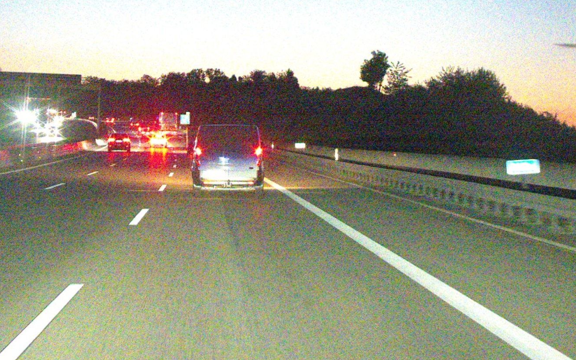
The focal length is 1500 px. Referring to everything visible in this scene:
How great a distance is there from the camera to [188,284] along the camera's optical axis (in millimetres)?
16097

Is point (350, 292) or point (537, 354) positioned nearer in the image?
point (537, 354)

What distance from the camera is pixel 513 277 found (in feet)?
57.2

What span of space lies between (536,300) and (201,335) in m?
4.42

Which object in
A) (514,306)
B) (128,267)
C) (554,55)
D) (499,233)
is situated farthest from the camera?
(554,55)

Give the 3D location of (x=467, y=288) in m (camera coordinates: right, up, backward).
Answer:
(1.91, -1.15, -16.07)

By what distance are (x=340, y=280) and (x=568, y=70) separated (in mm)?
13932

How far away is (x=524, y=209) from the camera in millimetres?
31102

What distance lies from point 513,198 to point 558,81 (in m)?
2.47

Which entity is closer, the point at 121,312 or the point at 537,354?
the point at 537,354

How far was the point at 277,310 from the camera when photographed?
13647 millimetres

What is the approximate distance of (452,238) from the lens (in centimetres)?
2419

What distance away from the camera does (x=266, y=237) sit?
78.7ft

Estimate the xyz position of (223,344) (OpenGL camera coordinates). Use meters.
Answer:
(-0.49, -1.25, -11.46)

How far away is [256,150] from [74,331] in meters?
27.1

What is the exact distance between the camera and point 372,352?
11.0m

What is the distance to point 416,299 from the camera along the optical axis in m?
14.9

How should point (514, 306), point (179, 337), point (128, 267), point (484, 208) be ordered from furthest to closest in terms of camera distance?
point (484, 208)
point (128, 267)
point (514, 306)
point (179, 337)

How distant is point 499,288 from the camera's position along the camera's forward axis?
52.9 feet

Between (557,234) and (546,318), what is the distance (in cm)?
1123

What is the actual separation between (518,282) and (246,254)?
4561 mm

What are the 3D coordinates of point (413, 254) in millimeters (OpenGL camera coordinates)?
(1723, -1015, -20653)

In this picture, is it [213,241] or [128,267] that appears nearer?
[128,267]
